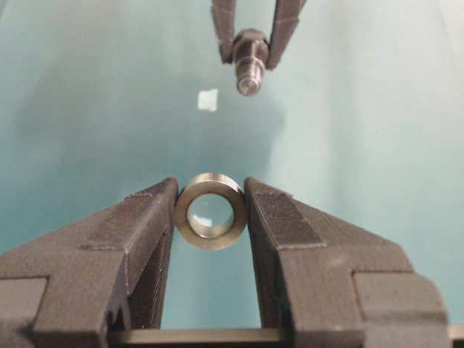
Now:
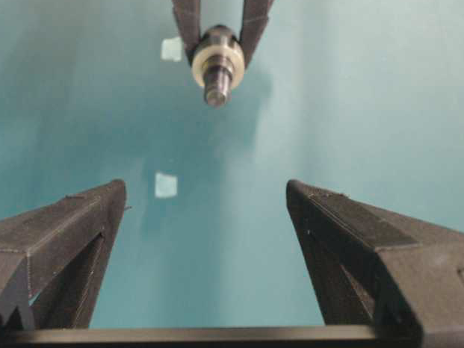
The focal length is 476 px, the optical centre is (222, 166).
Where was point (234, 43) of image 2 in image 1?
[265, 44]
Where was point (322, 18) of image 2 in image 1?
[338, 48]
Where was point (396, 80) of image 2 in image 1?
[409, 106]
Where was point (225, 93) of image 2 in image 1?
[256, 82]
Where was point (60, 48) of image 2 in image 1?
[90, 60]
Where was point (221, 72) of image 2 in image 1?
[253, 64]
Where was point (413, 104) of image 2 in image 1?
[427, 128]
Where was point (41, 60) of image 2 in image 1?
[72, 69]
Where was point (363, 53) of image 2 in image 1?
[378, 81]
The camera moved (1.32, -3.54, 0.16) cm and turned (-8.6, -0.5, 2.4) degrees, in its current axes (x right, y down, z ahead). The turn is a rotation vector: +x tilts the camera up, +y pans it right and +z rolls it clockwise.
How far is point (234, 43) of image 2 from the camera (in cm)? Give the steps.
In image 1: (265, 44)
Lens distortion: small
With the camera's turn undone = (265, 44) rotated by (8.6, 0.5, -2.4) degrees = (265, -38)
Disparity in y = -38 - 43 = -81 px
Pixels from centre = -38 - 166 = -204 px
Depth = (focal length * move down - pixels from centre * move ahead) / disparity = (476 * (-3.54) - (-204) * 0.16) / (-81) = (-1685.04 - (-32.64)) / (-81) = -1652.4 / (-81) = 20.4 cm
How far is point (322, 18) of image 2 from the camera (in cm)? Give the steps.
In image 1: (338, 48)
Lens distortion: small
With the camera's turn undone = (338, 48) rotated by (8.6, 0.5, -2.4) degrees = (342, -37)
Disparity in y = -37 - 18 = -55 px
Pixels from centre = -37 - 166 = -203 px
Depth = (focal length * move down - pixels from centre * move ahead) / disparity = (476 * (-3.54) - (-203) * 0.16) / (-55) = (-1685.04 - (-32.48)) / (-55) = -1652.56 / (-55) = 30.0 cm
